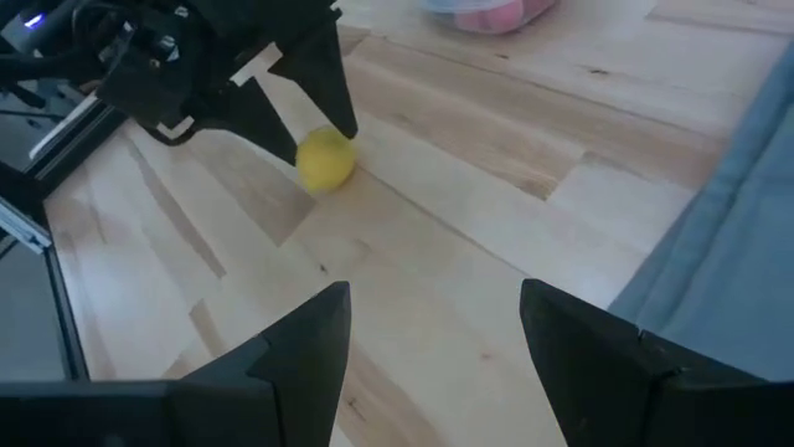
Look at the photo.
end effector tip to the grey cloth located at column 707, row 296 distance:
5.7 in
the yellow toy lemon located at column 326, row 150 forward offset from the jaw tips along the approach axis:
7.7 in
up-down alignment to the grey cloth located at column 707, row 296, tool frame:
down: 1.4 in
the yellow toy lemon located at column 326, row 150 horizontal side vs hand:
left
